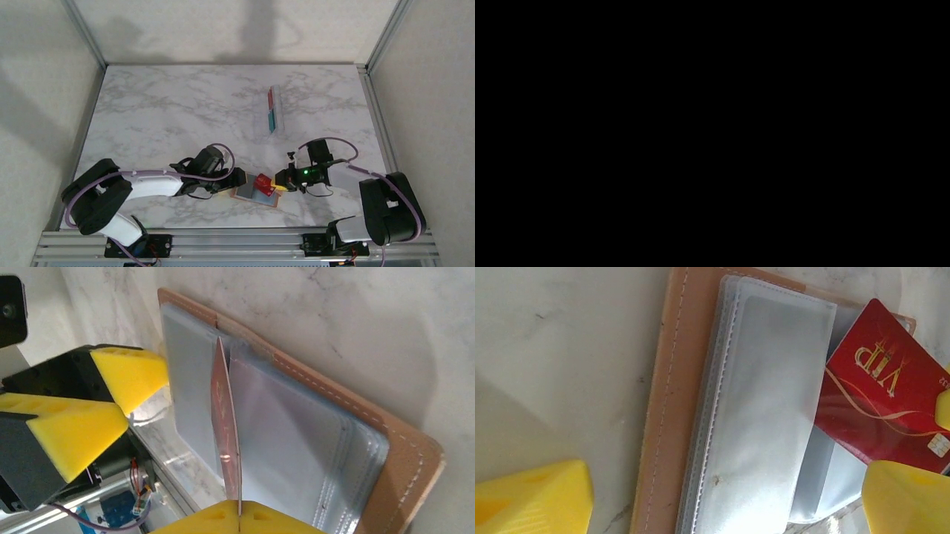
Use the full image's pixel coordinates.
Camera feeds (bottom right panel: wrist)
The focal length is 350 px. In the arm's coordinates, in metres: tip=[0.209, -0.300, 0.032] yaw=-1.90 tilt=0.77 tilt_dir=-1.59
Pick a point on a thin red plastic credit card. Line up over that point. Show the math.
Thin red plastic credit card: pixel (869, 414)
Where the gripper would land: (707, 465)
Gap right in the image ~ 0.076 m
Gap up in the image ~ -0.004 m
Image right, in the arm's axes = (cos(yaw), sin(yaw)) = (cos(-1.90), sin(-1.90)) = (-0.323, -0.946)
Image up, in the arm's axes = (-sin(yaw), cos(yaw)) = (0.946, -0.323)
Move = gap right * image right + gap up * image up = 0.076 * (-0.323, -0.946) + (-0.004) * (0.946, -0.323) = (-0.028, -0.071) m
Target = tip + move = (0.209, -0.300) + (-0.028, -0.071) = (0.181, -0.371) m
Length of the move = sqrt((-0.028)**2 + (-0.071)**2) = 0.076 m
Lined up before the move (within 0.02 m)? 0.076 >= 0.02, so no
